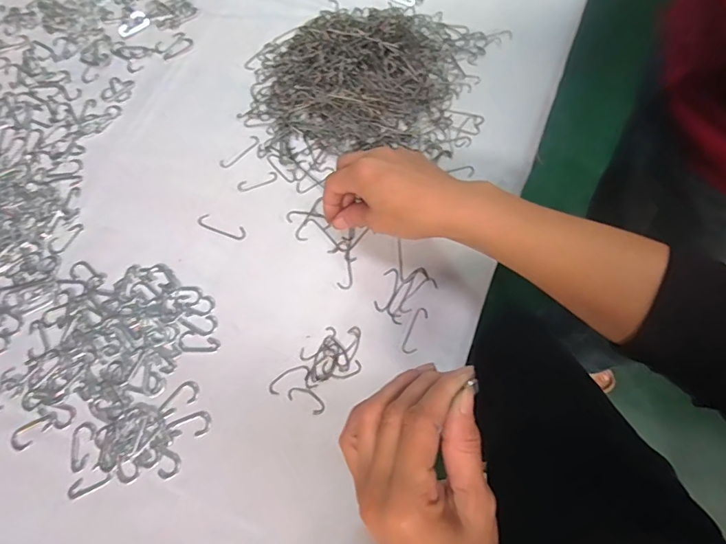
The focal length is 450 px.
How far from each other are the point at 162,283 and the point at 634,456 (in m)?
0.494

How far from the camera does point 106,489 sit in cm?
35.5

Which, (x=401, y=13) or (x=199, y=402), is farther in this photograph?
(x=401, y=13)

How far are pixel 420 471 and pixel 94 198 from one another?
0.409 meters

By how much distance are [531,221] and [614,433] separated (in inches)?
12.34

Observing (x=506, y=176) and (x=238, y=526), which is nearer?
(x=238, y=526)

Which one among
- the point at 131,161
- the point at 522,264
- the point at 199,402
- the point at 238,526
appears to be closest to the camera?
the point at 522,264

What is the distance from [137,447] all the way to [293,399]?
13.0 cm

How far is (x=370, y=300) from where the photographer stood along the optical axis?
397mm

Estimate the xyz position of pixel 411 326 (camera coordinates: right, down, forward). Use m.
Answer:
(0.041, 0.047, 0.386)

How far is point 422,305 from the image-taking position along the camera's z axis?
39.1 centimetres

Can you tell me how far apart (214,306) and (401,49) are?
316 mm

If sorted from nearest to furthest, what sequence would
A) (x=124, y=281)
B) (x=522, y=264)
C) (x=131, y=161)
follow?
(x=522, y=264)
(x=124, y=281)
(x=131, y=161)

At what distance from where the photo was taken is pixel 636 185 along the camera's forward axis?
52.4 cm

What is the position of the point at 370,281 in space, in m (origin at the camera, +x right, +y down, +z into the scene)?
(0.007, 0.008, 0.403)

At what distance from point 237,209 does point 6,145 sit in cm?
25.8

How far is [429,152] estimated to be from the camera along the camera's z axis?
0.444 metres

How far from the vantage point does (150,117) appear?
47.5cm

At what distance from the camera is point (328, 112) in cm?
45.3

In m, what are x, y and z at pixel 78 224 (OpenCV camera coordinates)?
(-0.274, -0.045, 0.436)

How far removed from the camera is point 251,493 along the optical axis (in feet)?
1.147

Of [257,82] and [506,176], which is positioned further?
[257,82]

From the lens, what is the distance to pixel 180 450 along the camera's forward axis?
363 mm
